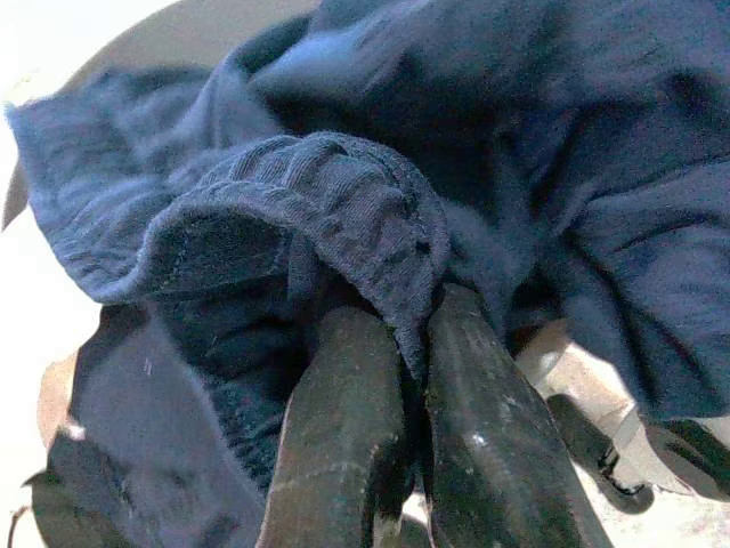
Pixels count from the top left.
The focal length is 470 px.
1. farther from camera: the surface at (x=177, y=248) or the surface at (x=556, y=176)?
The surface at (x=556, y=176).
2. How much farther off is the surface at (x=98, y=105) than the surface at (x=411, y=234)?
Approx. 8.0cm.
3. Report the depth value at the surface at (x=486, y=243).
Approx. 10.3cm.
